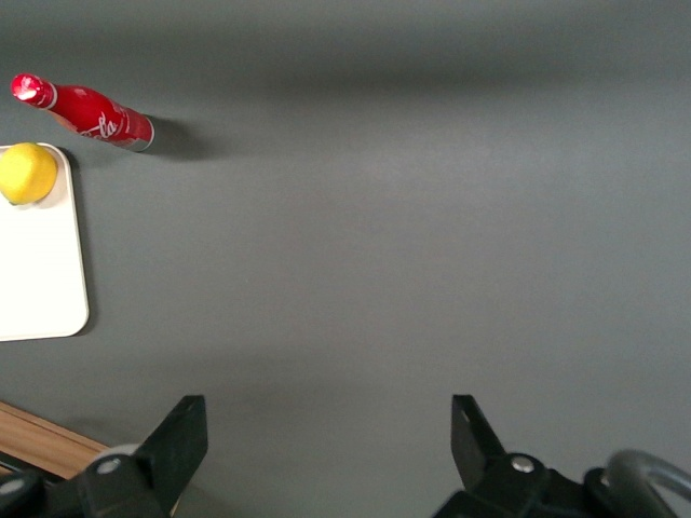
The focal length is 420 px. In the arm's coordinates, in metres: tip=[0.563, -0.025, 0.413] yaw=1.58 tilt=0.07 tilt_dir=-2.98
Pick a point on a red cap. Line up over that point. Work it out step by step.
Red cap: pixel (32, 91)
Where the gripper would land: (348, 279)
Offset right in the picture ~ -0.292 m
Offset up in the picture ~ 0.203 m
Picture right, in the arm's axes = (cos(yaw), sin(yaw)) = (cos(1.58), sin(1.58)) = (-0.009, 1.000)
Picture up, in the arm's axes = (-sin(yaw), cos(yaw)) = (-1.000, -0.009)
Move = offset right * picture right + offset up * picture up = -0.292 * (-0.009, 1.000) + 0.203 * (-1.000, -0.009) = (-0.200, -0.294) m
New position = tip + move = (0.563, -0.025) + (-0.200, -0.294) = (0.363, -0.319) m
Distance to move = sqrt((-0.200)**2 + (-0.294)**2) = 0.356 m
Lined up before the move (within 0.02 m)? 0.356 >= 0.02, so no
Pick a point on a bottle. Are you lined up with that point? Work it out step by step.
Bottle: pixel (80, 108)
Where the gripper would land: (348, 279)
Offset right in the picture ~ -0.276 m
Offset up in the picture ~ 0.200 m
Picture right, in the arm's axes = (cos(yaw), sin(yaw)) = (cos(1.58), sin(1.58)) = (-0.009, 1.000)
Picture up, in the arm's axes = (-sin(yaw), cos(yaw)) = (-1.000, -0.009)
Move = offset right * picture right + offset up * picture up = -0.276 * (-0.009, 1.000) + 0.200 * (-1.000, -0.009) = (-0.198, -0.278) m
New position = tip + move = (0.563, -0.025) + (-0.198, -0.278) = (0.365, -0.303) m
Distance to move = sqrt((-0.198)**2 + (-0.278)**2) = 0.341 m
Lined up (within 0.02 m)? 0.341 >= 0.02, so no
